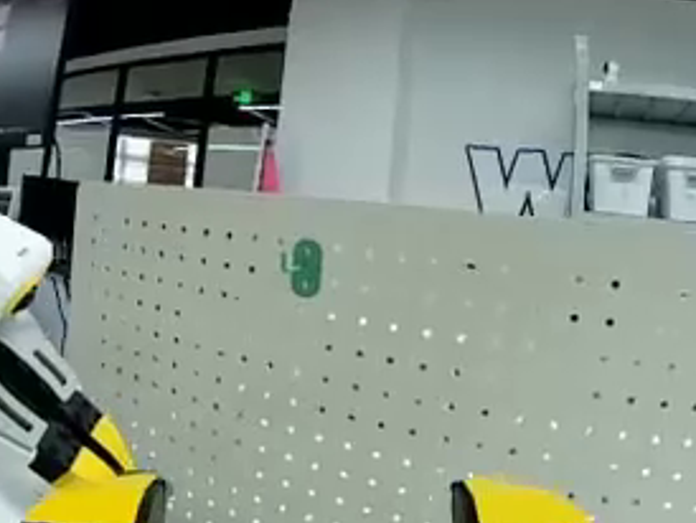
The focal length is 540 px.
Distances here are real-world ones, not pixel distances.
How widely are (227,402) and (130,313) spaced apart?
138mm

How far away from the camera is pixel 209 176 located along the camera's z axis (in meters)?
4.080

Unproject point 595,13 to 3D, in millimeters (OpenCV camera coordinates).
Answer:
(1429, -1360, 2567)

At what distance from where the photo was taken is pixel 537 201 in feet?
8.971

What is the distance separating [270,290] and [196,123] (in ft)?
13.271

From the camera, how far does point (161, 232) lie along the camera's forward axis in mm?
481

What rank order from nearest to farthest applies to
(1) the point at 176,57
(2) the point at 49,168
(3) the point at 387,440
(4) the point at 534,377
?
(4) the point at 534,377, (3) the point at 387,440, (1) the point at 176,57, (2) the point at 49,168

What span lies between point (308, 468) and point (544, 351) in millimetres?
213

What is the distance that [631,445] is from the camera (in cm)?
32.5

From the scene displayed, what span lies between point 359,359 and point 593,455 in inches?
7.52

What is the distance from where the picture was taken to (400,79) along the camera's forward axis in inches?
110.90

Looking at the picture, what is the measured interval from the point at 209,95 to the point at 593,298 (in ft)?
13.736

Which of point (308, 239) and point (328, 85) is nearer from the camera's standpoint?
point (308, 239)

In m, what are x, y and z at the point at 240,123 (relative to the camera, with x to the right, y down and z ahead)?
(-0.825, -1.069, 3.993)

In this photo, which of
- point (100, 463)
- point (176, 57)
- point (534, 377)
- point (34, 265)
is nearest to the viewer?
point (34, 265)

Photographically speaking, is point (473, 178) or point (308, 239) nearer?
point (308, 239)

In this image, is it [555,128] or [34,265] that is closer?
[34,265]

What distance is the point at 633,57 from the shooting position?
8.168ft

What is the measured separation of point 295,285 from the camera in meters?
0.425

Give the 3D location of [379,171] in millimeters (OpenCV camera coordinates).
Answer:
(173, -478, 2834)

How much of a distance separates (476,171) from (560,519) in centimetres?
290.1

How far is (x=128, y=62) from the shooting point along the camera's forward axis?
14.459ft

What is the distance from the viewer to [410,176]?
3002 millimetres
